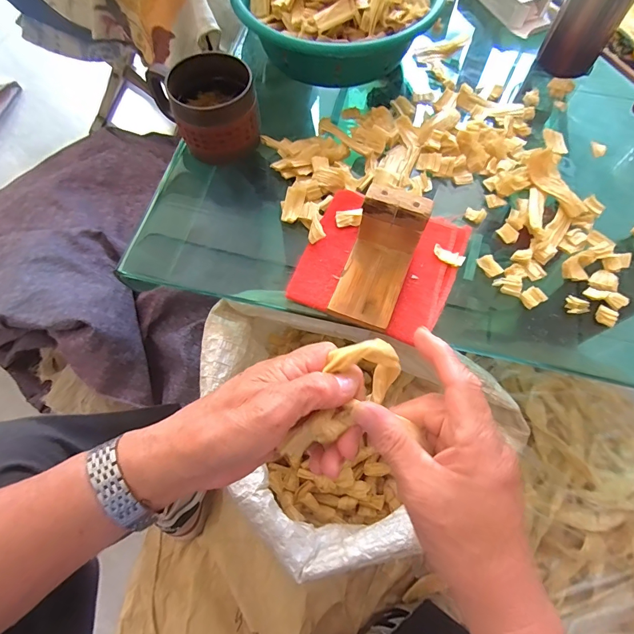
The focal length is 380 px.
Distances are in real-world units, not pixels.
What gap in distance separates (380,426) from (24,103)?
1.47 meters

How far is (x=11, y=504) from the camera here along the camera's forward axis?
21.4cm

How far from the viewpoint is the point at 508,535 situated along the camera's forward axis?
0.646ft

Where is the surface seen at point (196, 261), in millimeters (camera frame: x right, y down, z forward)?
(-210, -96, 657)

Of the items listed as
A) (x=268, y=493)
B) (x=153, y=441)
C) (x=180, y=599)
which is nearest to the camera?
(x=153, y=441)

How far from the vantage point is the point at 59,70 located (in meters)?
1.13

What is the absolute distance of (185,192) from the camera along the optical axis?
49.8cm

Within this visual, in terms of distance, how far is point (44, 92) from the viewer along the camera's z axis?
1.15 m

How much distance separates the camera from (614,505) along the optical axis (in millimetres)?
529

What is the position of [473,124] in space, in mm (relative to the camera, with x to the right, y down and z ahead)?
(196, -242, 472)

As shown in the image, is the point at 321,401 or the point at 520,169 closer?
the point at 321,401

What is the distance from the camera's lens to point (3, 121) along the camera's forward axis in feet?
3.59

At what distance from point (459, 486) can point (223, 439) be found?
0.442 feet

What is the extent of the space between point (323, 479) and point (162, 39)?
2.531 feet

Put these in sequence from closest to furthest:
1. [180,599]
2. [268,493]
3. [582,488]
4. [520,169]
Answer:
[268,493]
[520,169]
[582,488]
[180,599]

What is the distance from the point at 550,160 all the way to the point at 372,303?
0.28 m

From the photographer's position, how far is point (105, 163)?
658 mm

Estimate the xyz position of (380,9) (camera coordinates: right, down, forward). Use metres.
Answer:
(0.073, -0.353, 0.433)

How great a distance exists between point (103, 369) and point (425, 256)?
0.49 m

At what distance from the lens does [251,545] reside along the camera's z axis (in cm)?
60.9

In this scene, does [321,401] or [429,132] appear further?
[429,132]

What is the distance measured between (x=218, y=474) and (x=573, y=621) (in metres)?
0.54

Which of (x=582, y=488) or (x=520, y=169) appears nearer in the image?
(x=520, y=169)
